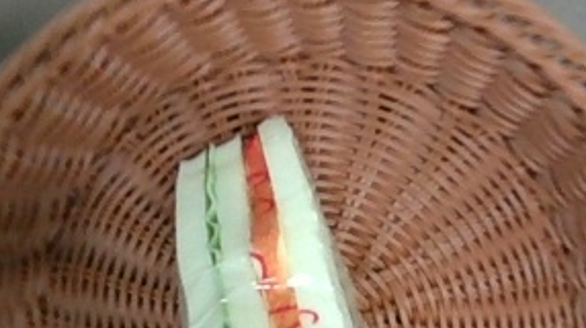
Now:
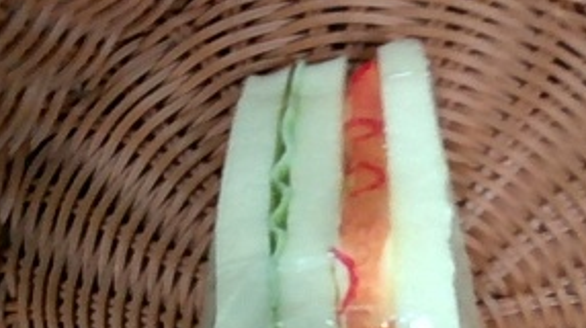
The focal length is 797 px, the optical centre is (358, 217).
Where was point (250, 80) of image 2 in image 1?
[182, 165]
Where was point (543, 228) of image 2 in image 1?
[397, 218]
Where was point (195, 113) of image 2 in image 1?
[153, 193]
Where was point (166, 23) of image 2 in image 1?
[122, 139]
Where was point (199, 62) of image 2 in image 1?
[149, 159]
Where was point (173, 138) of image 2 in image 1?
[141, 213]
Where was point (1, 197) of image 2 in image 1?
[35, 278]
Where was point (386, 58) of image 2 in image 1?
[262, 131]
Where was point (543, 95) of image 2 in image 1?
[378, 130]
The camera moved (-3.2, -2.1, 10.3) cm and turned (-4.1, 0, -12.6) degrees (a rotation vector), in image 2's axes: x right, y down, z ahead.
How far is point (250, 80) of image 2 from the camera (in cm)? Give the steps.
Same point in image 1: (182, 165)
Lens distortion: small
Corrected for the turn = (182, 165) rotated by (4.1, 0, 12.6) degrees = (202, 70)
Shift in x = 202 − 250 = -48 px
Pixels from centre = 202 − 358 = -156 px
Depth = (focal length × move right − pixels from centre × move ahead) / shift = (797 × (-3.2) − (-156) × 10.3) / (-48) = (-2550.4 − (-1606.8)) / (-48) = -943.6 / (-48) = 19.7 cm
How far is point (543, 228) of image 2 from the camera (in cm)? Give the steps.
Same point in image 1: (397, 218)
Lens distortion: small
Corrected for the turn = (397, 218) rotated by (4.1, 0, 12.6) degrees = (402, 170)
Shift in x = 402 − 543 = -141 px
Pixels from centre = 402 − 358 = 44 px
Depth = (focal length × move right − pixels from centre × move ahead) / shift = (797 × (-3.2) − 44 × 10.3) / (-141) = (-2550.4 − 453.2) / (-141) = -3003.6 / (-141) = 21.3 cm
